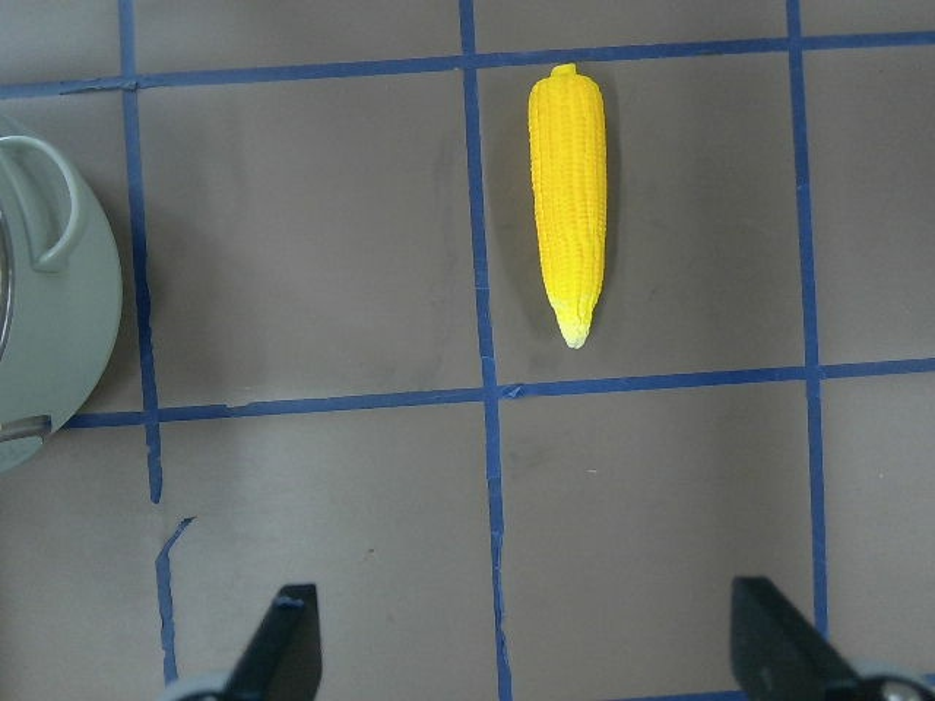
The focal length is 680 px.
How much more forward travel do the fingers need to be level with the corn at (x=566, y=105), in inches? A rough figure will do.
~12 in

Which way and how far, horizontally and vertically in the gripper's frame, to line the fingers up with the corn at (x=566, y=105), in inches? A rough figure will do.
Right by 2 in; up by 7 in

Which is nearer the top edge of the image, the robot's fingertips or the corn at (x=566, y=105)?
The corn at (x=566, y=105)

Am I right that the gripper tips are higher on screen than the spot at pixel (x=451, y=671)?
Yes

